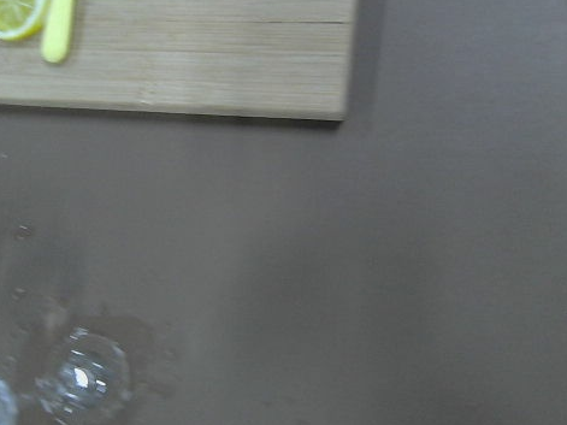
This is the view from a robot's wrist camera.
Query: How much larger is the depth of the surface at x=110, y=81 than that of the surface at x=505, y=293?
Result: 0.07 m
